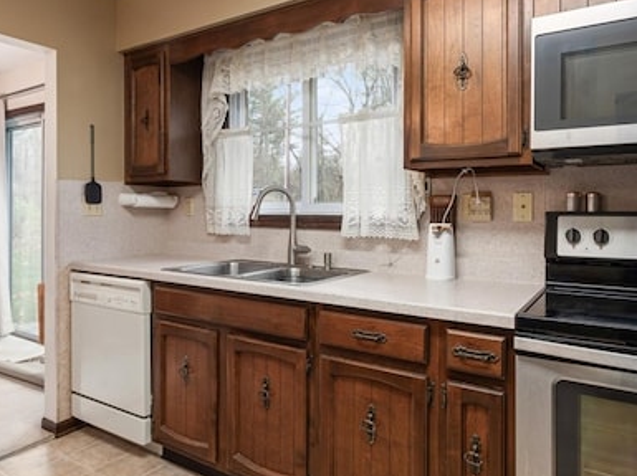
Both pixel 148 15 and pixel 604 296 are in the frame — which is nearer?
pixel 604 296

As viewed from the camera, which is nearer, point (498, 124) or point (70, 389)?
point (498, 124)

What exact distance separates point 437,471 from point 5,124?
471cm

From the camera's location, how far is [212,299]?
2065 millimetres

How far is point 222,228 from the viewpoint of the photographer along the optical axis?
2.82 meters

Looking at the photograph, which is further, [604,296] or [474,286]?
[474,286]

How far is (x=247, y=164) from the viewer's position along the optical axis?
2.75 metres

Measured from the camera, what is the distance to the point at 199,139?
9.53 ft

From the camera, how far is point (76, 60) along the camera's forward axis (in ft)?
8.75

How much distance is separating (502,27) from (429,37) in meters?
0.26

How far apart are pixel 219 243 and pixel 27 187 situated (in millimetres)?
2720

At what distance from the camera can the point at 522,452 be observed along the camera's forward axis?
1.38 m

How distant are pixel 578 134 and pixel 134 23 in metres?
2.42

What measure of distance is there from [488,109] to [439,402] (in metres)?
0.99

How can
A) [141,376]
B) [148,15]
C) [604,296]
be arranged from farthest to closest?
[148,15] > [141,376] > [604,296]

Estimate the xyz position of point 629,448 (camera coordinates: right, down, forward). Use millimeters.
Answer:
(773, 523, 1283)

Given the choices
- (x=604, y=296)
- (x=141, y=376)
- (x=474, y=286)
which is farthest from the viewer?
(x=141, y=376)

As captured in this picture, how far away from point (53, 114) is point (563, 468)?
8.82ft

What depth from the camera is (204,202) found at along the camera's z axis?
9.74 feet

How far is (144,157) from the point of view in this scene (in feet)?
9.26

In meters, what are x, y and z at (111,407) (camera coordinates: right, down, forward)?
(-1.02, 0.83, 2.45)

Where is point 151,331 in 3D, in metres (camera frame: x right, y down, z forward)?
(-0.77, 0.43, 2.30)

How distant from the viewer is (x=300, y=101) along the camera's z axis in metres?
2.62
